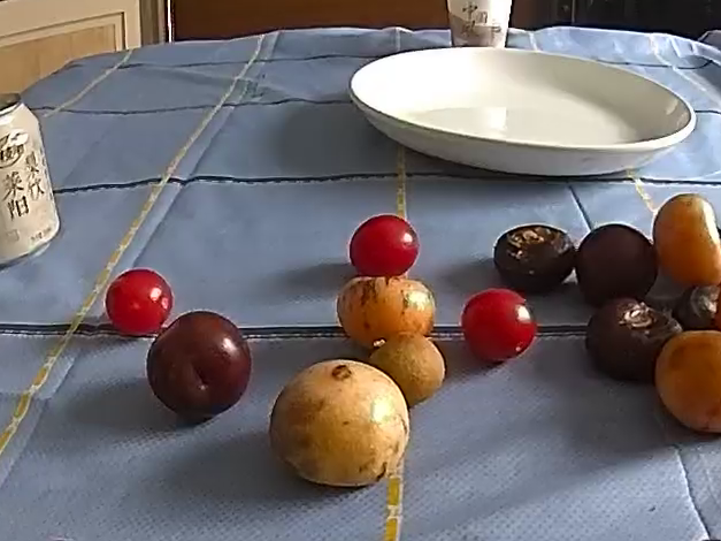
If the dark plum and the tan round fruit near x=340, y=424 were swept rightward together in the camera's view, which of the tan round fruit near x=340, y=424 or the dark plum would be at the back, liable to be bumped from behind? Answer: the dark plum
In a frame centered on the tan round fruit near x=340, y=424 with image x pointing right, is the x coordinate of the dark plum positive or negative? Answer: negative
